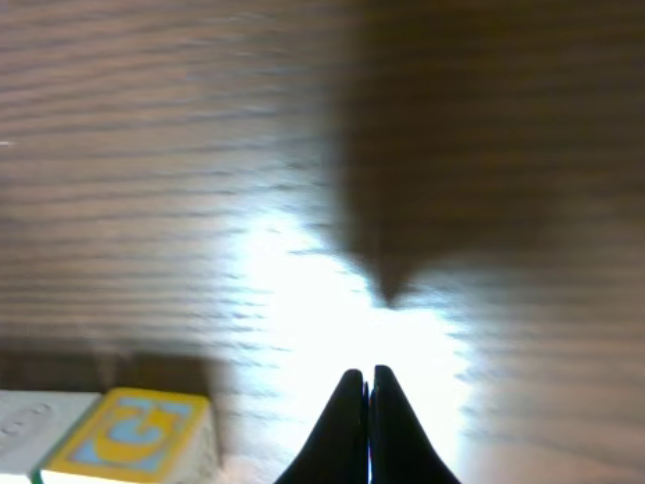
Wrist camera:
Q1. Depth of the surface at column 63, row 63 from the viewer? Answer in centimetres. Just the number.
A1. 10.3

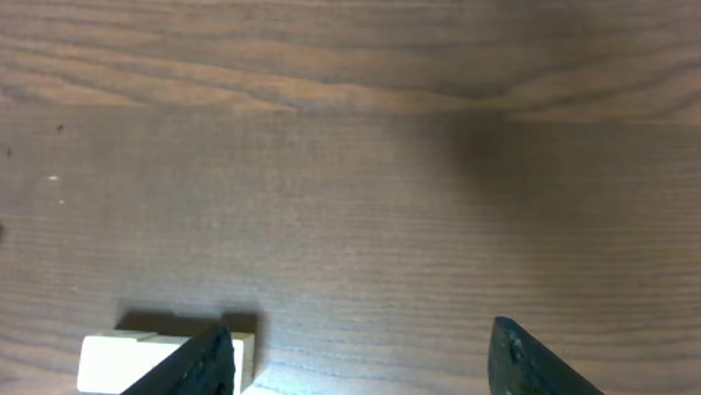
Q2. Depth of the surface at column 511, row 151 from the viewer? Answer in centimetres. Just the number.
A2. 30.7

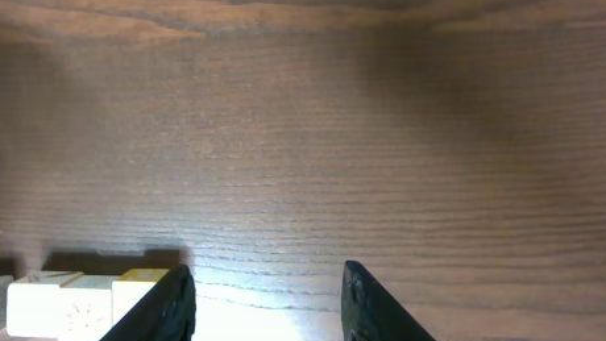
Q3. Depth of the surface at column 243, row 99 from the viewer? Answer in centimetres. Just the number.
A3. 25.9

